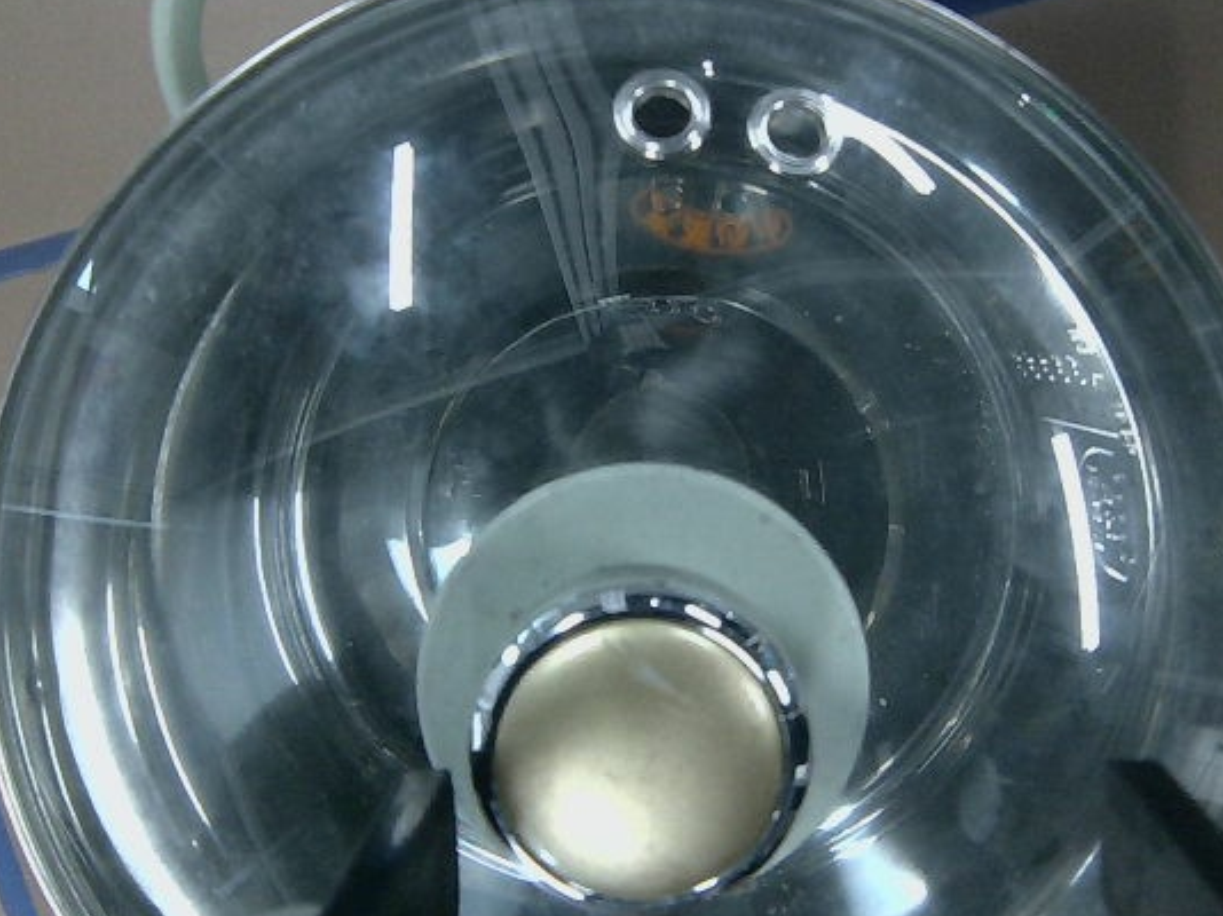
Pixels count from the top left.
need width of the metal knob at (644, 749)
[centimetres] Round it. Approx. 4 cm
